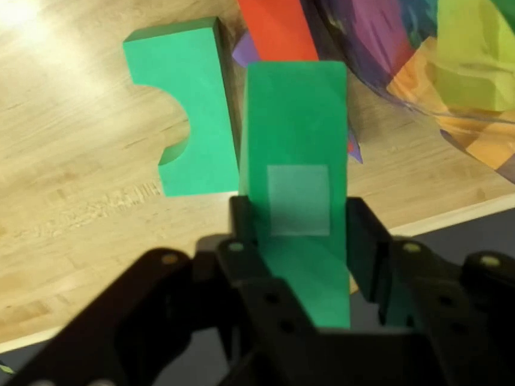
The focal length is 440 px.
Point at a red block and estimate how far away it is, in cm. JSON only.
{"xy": [275, 14], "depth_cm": 29.1}
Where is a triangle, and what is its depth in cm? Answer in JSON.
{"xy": [297, 117], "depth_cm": 15.7}
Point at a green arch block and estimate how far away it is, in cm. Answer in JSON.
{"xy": [200, 107], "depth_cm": 37.4}
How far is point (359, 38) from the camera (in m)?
0.273
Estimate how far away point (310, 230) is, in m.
0.155
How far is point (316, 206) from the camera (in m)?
0.156
